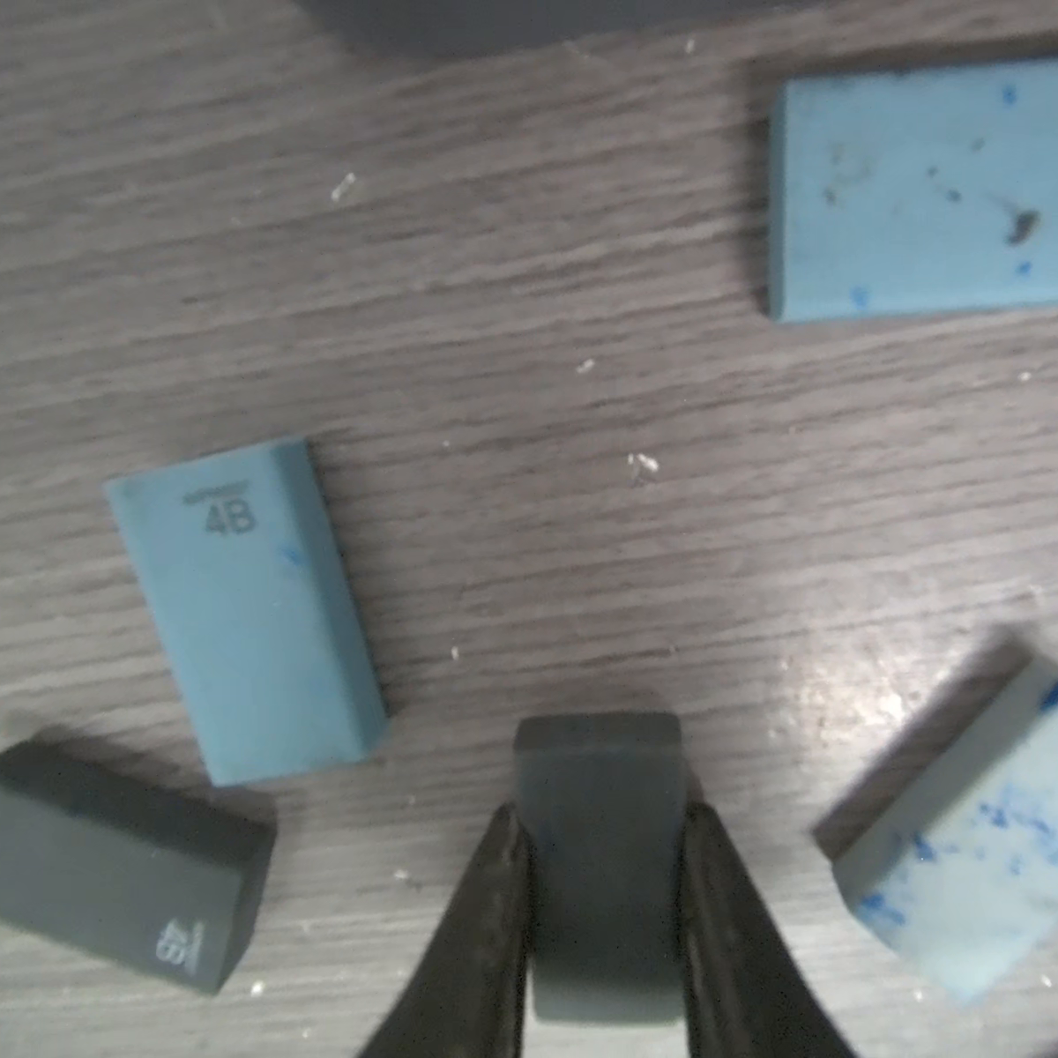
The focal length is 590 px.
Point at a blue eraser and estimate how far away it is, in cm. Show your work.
Pixel: (223, 519)
Edge pixels: (203, 459), (296, 772)
Size in the image = √((296 − 203)² + (772 − 459)²) = 327 px
Physical size ≈ 4.2 cm
Depth = focal length × physical size ÷ size in the image = 590 × 4.2 ÷ 327 = 7.6 cm
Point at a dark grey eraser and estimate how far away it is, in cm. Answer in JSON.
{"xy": [112, 865], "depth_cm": 8.8}
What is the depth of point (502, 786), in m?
0.092
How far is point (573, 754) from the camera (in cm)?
8.2
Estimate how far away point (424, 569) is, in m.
0.086
